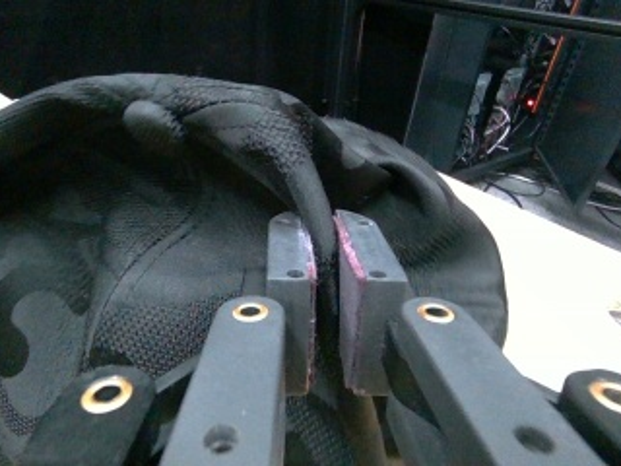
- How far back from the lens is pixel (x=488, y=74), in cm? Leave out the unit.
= 172.7
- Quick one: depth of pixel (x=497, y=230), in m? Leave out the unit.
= 0.469
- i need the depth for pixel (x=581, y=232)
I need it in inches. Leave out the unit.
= 67.8
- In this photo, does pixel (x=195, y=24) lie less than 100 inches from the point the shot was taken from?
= Yes
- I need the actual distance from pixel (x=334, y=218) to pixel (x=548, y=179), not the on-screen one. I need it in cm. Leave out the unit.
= 217.3
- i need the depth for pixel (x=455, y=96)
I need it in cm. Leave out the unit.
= 155.4
